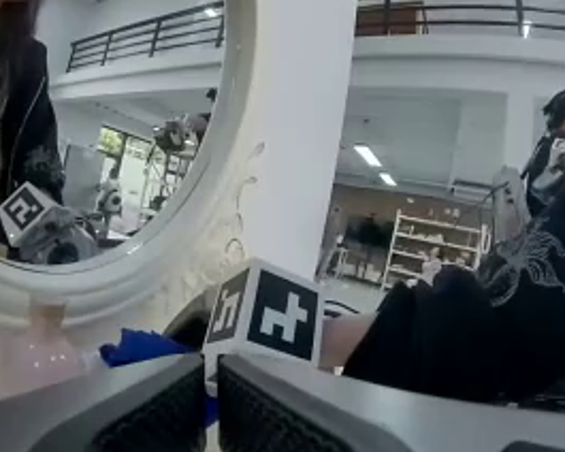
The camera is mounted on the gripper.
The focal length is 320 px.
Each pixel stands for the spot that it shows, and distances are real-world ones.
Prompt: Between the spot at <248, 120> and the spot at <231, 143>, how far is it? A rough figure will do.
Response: 0.05 m or so.

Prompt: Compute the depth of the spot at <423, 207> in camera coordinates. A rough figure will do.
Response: Looks like 4.89 m.

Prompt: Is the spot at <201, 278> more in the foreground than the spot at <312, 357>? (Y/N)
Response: N.

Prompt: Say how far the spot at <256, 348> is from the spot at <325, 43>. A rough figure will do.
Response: It's about 0.83 m.

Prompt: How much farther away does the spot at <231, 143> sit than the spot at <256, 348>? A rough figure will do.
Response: It's 0.27 m farther away.

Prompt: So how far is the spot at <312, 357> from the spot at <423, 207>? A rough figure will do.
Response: Close to 5.15 m.

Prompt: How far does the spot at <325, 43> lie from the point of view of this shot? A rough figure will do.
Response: The camera is 0.79 m from the spot at <325, 43>.

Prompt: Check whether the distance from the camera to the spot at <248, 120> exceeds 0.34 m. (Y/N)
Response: Y.

